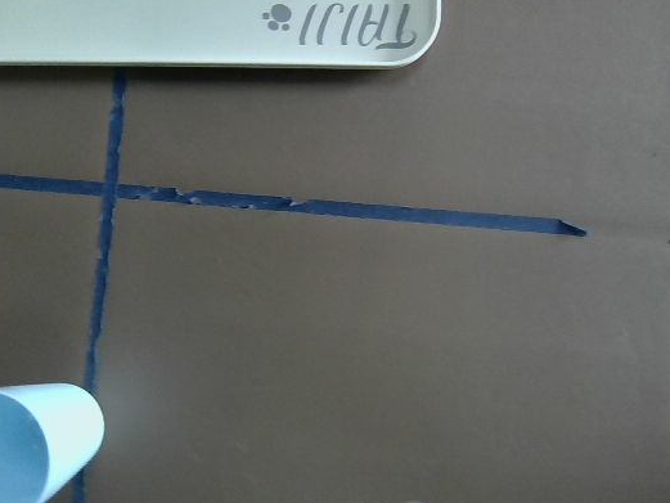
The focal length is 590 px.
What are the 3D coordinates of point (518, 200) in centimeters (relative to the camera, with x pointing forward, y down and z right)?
(38.5, -3.3, 11.9)

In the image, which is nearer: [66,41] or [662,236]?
[662,236]

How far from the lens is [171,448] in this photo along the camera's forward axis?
39.3cm

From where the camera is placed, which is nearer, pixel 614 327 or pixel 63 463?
pixel 63 463

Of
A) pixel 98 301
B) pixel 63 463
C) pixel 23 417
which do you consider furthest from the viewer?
pixel 98 301

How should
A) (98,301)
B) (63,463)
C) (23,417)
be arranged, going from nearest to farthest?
(63,463) < (23,417) < (98,301)

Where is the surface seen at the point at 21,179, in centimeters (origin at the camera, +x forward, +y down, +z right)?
(41.2, -5.0, -21.7)

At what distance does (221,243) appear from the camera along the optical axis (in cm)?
39.9

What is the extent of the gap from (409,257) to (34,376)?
0.266 metres

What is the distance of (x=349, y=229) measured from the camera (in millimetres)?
392

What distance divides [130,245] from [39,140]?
9.9cm

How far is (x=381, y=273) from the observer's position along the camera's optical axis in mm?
389

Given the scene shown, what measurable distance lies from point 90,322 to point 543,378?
0.300m

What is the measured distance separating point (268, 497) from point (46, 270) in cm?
21.3

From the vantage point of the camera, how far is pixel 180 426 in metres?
0.394

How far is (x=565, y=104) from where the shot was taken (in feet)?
1.265

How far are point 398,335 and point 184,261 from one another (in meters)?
0.150

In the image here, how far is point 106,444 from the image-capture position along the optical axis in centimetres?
39.7

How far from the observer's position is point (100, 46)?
410 millimetres

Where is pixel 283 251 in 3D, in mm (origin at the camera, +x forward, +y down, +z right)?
(395, 0, -34)

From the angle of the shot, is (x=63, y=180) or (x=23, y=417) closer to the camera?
(x=23, y=417)

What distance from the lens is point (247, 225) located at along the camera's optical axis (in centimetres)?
39.8

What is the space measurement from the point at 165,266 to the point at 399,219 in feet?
0.525
